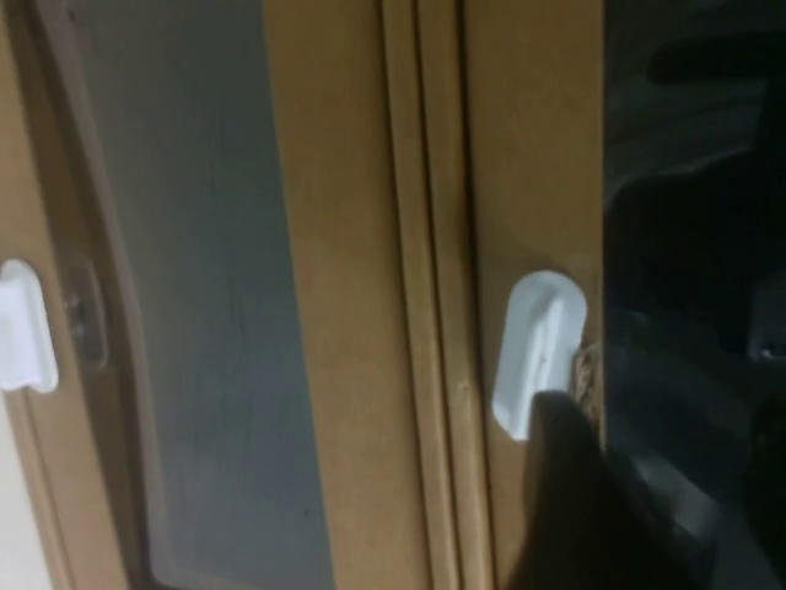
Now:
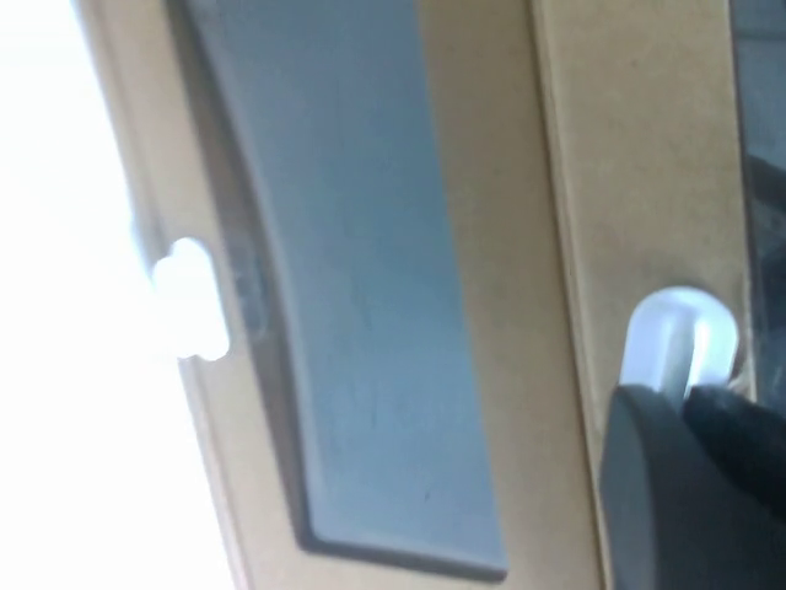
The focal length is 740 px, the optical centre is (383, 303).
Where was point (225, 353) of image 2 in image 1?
[52, 390]
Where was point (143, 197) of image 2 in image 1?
out of view
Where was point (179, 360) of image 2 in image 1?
[6, 392]
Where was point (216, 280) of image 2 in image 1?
[48, 310]
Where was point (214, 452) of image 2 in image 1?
[47, 490]
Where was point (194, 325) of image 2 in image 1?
[21, 357]
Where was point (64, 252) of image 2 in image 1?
out of view
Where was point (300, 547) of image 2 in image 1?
out of view
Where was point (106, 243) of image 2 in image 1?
out of view
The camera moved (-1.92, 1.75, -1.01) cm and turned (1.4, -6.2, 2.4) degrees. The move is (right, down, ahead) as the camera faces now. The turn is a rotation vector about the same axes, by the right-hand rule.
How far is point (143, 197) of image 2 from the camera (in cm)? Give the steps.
Match in image 1: out of view, so can't triangulate
Estimated depth ≈ 22.7 cm
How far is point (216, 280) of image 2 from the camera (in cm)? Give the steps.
Match in image 1: (48, 310)
Lens distortion: small
With the camera's turn undone = (48, 310) rotated by (-1.4, 6.2, -2.4) degrees = (141, 339)
Parallax in x = 141 - 216 = -75 px
Pixels from centre = 141 - 383 = -242 px
Depth = (focal length * move right - pixels from centre * move ahead) / parallax = (740 * (-1.92) - (-242) * (-1.01)) / (-75) = (-1420.8 - 244.42) / (-75) = -1665.22 / (-75) = 22.2 cm
